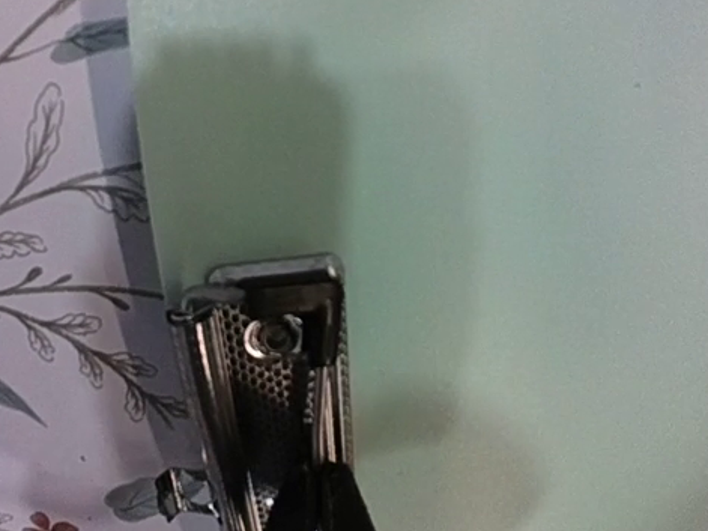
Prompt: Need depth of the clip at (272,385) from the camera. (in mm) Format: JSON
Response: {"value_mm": 82}

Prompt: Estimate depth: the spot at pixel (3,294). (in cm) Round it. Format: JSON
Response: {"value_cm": 8}

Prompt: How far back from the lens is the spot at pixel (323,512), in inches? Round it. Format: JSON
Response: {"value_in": 3}

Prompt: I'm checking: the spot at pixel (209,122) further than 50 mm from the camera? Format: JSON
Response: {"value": true}

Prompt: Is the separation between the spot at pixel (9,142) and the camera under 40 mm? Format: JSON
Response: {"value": false}

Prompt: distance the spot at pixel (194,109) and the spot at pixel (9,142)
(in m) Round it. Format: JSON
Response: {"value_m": 0.04}

